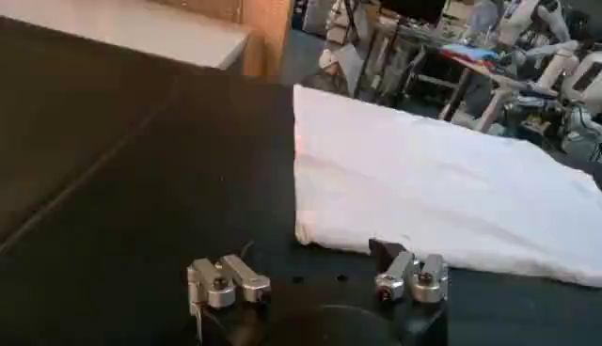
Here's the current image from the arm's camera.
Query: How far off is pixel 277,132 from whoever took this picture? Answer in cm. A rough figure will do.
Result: 47 cm
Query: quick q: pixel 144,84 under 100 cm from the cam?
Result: Yes
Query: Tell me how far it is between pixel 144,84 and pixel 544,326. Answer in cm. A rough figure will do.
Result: 59 cm
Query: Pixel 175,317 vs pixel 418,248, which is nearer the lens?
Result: Pixel 175,317
